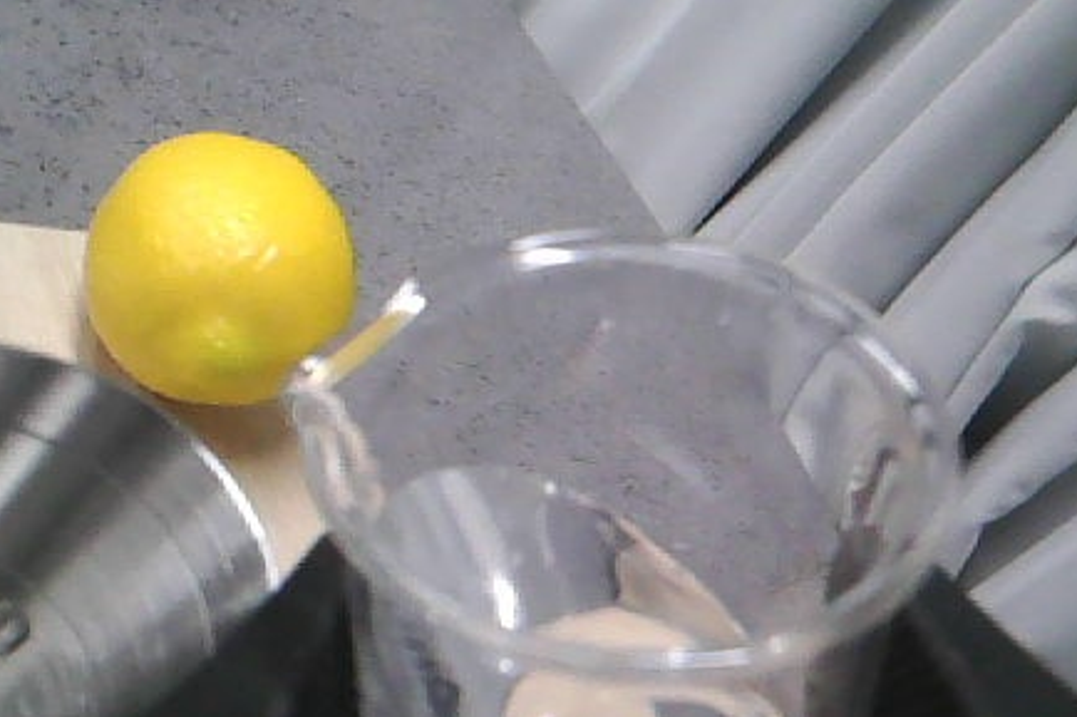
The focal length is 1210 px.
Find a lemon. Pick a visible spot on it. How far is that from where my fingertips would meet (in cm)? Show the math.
Where the fingertips would meet: pixel (631, 618), depth ≈ 11.7 cm
Lemon: pixel (222, 254), depth ≈ 28.6 cm
Ahead = object depth - fingertip depth = 28.6 - 11.7 = 16.9 cm
Right of the fingertips ≈ -9.5 cm
Down from the fingertips ≈ -4.0 cm
Distance = √(ahead² + right² + down²) = √(16.9² + (-9.5)² + (-4.0)²) = 19.8 cm
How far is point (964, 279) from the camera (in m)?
0.55
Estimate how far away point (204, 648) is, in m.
0.12
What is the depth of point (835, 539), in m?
0.11
